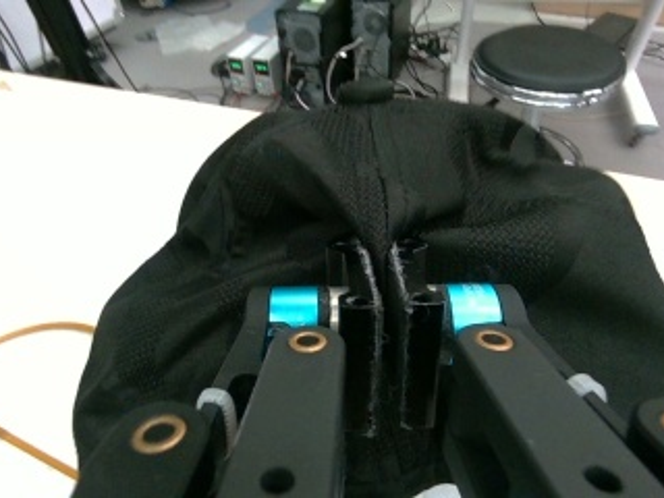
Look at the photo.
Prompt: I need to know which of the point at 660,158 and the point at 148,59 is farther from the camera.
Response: The point at 148,59 is the more distant one.

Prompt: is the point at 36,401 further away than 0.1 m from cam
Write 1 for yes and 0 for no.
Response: 1

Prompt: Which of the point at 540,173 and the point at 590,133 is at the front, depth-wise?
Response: the point at 540,173

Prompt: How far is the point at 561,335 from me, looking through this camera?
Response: Close to 0.1 m.

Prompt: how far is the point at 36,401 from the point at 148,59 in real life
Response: roughly 2.1 m

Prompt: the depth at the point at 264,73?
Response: Approximately 1.7 m.

